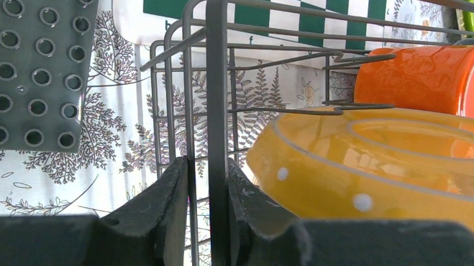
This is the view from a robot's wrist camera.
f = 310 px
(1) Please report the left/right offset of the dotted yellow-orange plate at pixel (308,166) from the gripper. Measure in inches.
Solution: right by 1.7 in
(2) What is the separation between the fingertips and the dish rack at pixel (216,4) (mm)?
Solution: roughly 77 mm
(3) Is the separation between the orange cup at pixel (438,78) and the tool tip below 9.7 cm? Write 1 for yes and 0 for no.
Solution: 0
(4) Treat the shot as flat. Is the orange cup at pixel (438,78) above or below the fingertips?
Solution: above
